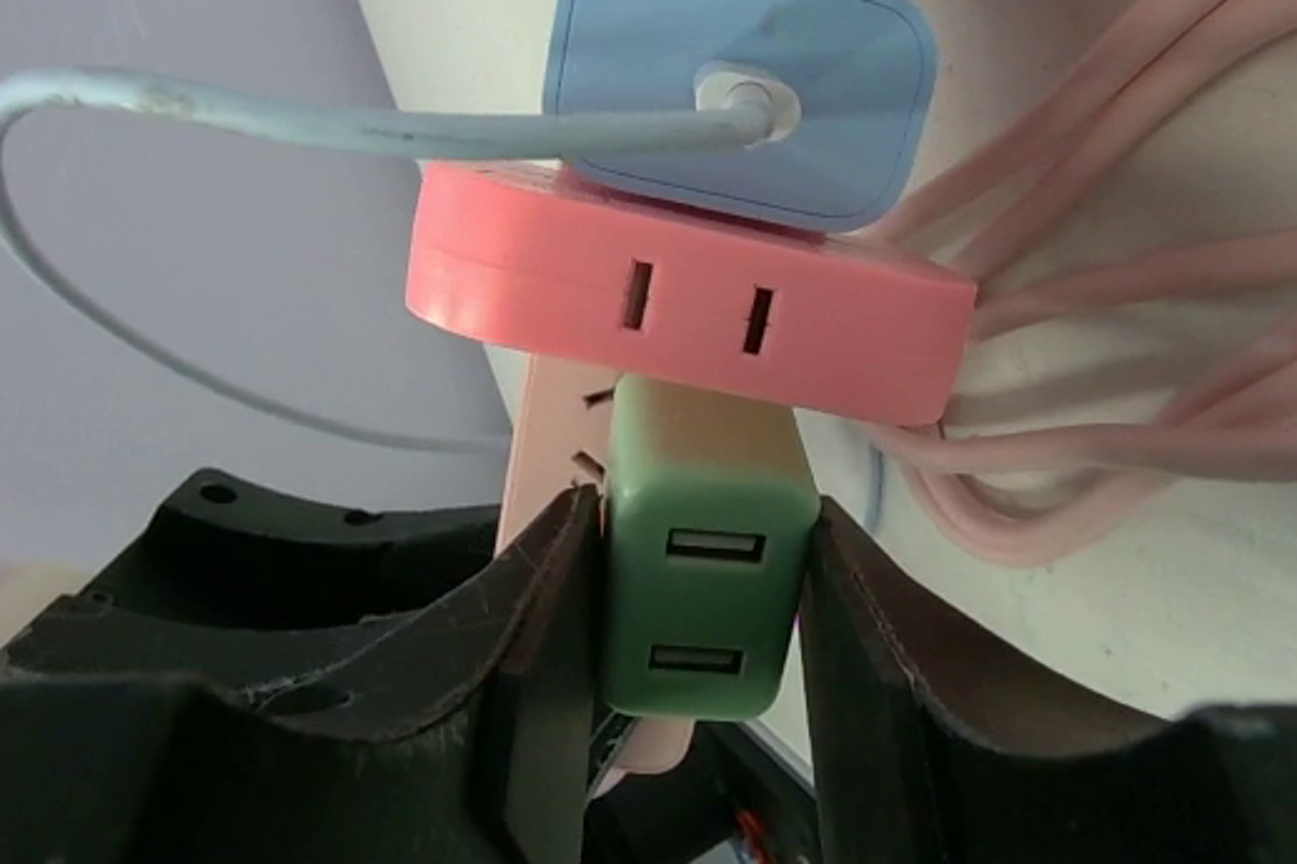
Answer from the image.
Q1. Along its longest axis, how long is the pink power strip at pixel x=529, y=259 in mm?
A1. 59

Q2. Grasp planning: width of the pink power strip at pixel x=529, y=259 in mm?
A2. 17

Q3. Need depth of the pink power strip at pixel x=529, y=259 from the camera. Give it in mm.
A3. 100

